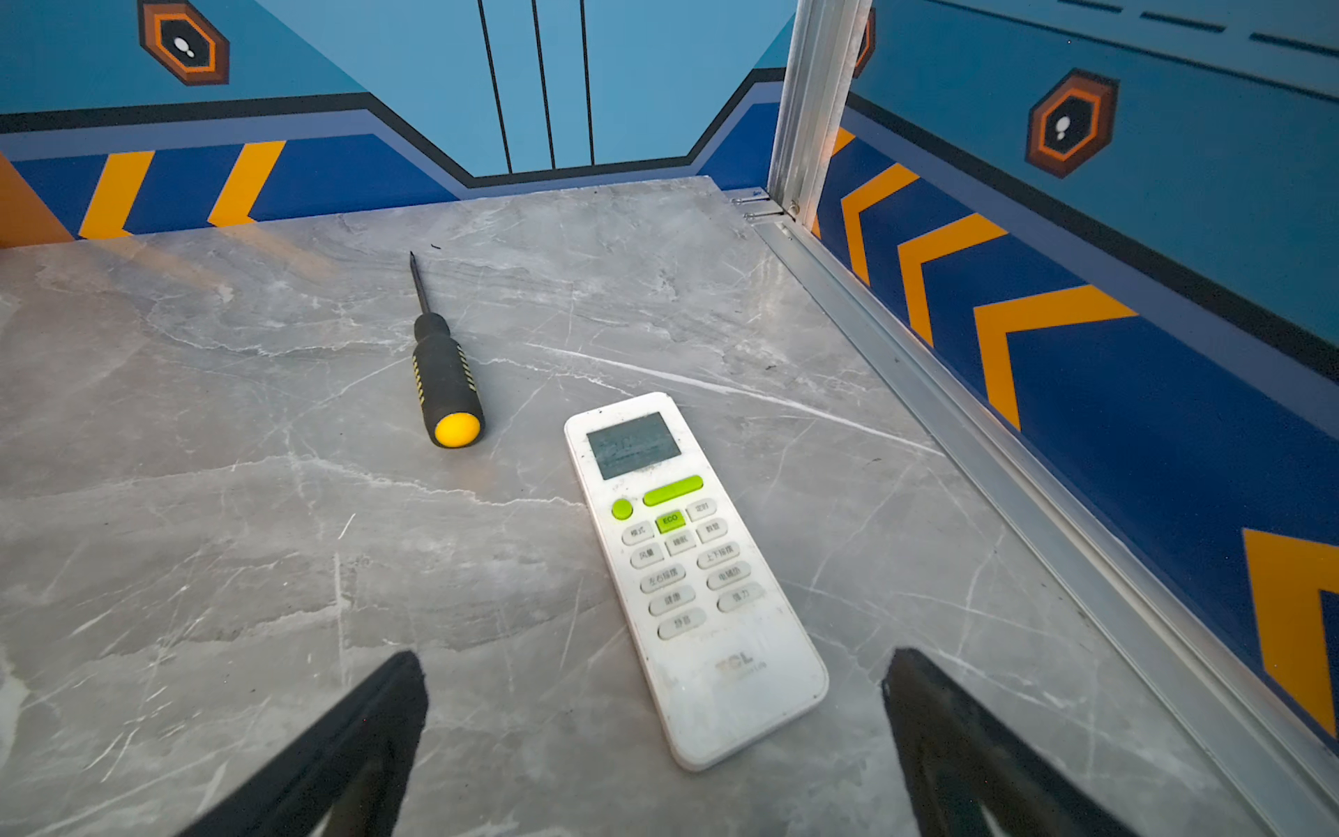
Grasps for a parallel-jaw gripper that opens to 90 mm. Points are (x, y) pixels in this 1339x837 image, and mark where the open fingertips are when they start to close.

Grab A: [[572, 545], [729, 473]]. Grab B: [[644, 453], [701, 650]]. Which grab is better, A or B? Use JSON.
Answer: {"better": "A", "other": "too_narrow"}

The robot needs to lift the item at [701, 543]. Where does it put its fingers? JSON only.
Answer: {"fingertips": [[581, 580], [753, 511]]}

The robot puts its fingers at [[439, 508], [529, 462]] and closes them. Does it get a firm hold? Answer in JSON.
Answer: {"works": false, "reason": "misses"}

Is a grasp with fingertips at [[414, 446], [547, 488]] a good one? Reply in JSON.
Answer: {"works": false, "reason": "slips"}

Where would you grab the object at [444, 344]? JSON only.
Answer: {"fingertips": [[402, 397], [492, 371]]}

